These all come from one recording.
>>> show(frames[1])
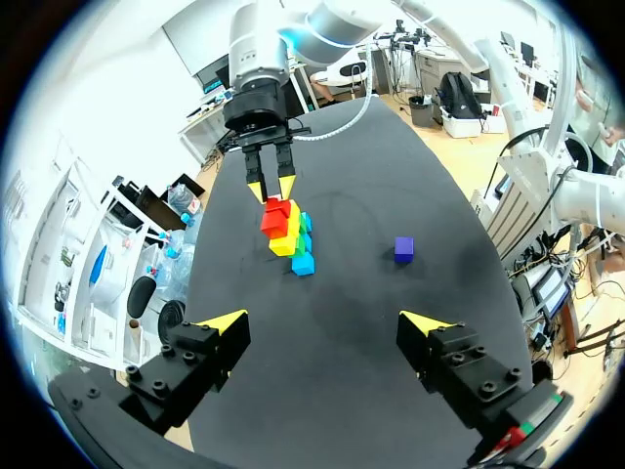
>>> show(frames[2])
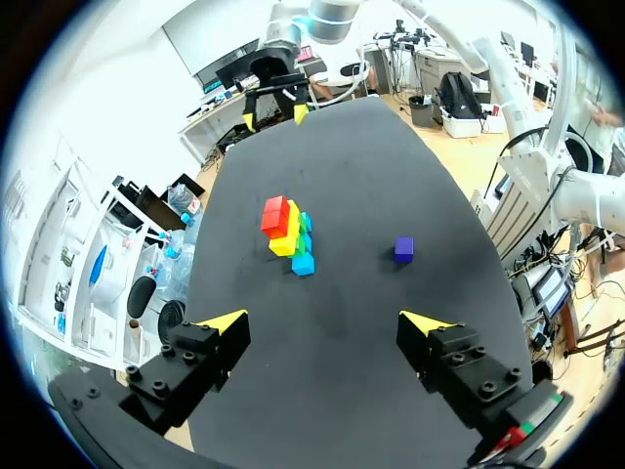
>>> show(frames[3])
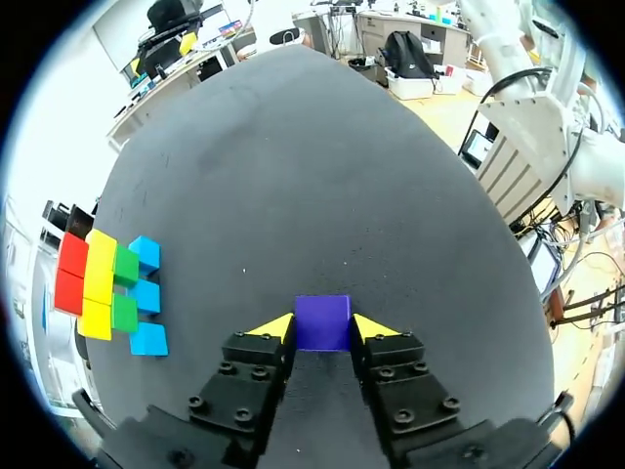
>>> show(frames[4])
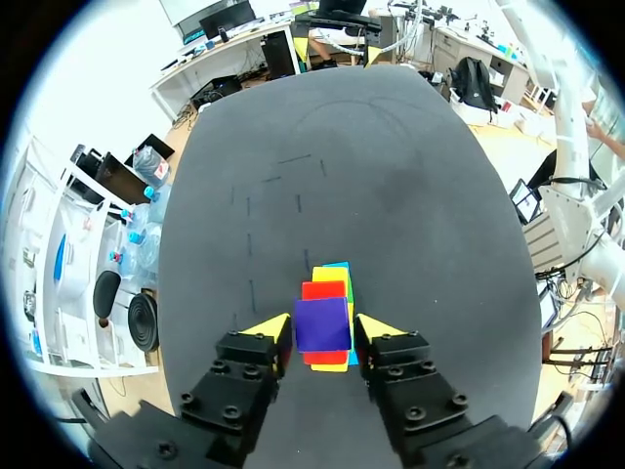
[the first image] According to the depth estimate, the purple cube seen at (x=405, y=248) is 30.3 centimetres from the camera.
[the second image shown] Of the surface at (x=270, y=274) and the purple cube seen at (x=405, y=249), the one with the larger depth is the surface at (x=270, y=274).
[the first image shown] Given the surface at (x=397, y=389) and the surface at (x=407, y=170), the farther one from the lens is the surface at (x=407, y=170).
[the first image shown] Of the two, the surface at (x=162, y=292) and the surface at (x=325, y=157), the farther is the surface at (x=162, y=292).
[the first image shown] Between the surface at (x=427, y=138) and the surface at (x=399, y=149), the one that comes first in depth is the surface at (x=399, y=149).
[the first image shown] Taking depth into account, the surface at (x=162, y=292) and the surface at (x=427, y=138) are 245.9 centimetres apart.
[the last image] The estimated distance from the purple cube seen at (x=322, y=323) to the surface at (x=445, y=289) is 20.6 centimetres.
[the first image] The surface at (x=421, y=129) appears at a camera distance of 164.7 centimetres.
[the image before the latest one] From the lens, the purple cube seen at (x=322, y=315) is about 9.7 centimetres away.
